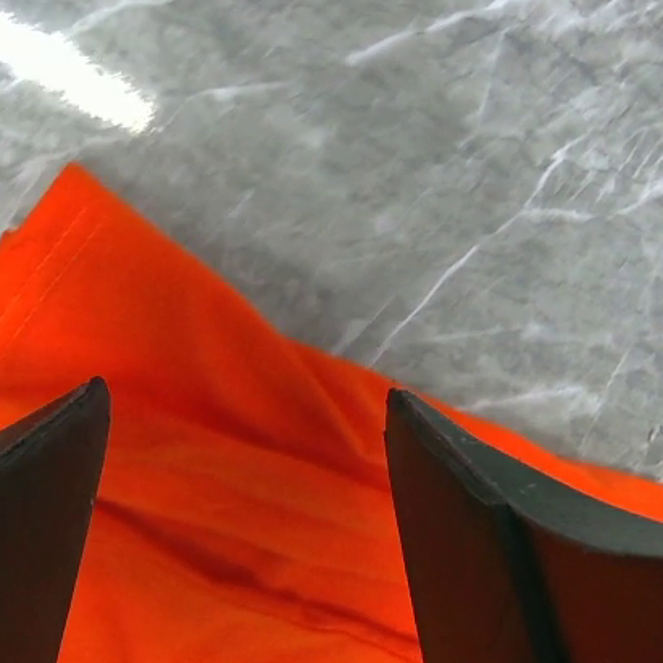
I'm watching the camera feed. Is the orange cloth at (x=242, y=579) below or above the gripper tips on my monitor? below
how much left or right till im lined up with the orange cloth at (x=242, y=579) left by 0.004 meters
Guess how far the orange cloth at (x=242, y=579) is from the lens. 0.221 meters
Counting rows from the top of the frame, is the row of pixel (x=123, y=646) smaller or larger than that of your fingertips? larger
